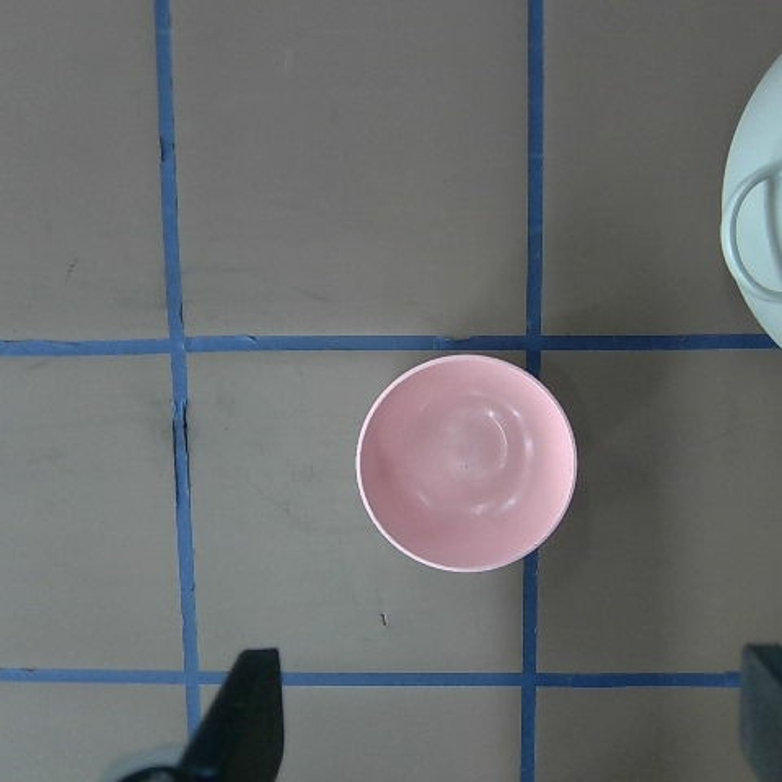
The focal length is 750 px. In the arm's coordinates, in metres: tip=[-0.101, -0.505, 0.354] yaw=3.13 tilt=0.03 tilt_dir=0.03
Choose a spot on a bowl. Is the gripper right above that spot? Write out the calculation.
Bowl: at (466, 452)
Going straight down, the gripper lands at: (481, 424)
Error right in the image ≈ -0.010 m
Error up in the image ≈ -0.019 m
Image right, in the arm's axes = (cos(yaw), sin(yaw)) = (cos(3.13), sin(3.13)) = (-1.000, 0.012)
Image up, in the arm's axes = (-sin(yaw), cos(yaw)) = (-0.012, -1.000)
Move = error right × image right + error up × image up = -0.010 × (-1.000, 0.012) + (-0.019) × (-0.012, -1.000) = (0.010, 0.019) m
Target = tip + move = (-0.101, -0.505) + (0.010, 0.019) = (-0.091, -0.486) m
Distance to move = √(0.010² + 0.019²) = 0.021 m
Lined up (within 0.02 m)? 0.021 ≥ 0.02, so no
